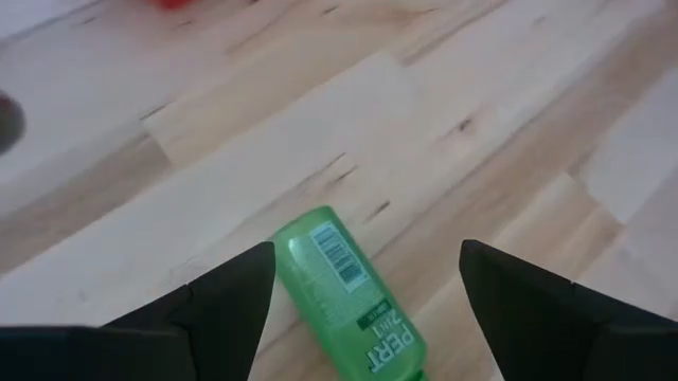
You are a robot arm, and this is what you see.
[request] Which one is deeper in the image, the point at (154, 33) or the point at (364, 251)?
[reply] point at (154, 33)
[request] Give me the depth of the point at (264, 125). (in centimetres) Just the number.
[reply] 19.5
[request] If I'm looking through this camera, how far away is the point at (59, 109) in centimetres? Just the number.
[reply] 18.5
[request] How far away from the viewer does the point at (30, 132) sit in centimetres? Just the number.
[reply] 17.9
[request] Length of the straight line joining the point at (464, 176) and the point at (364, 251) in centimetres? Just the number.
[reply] 7.4
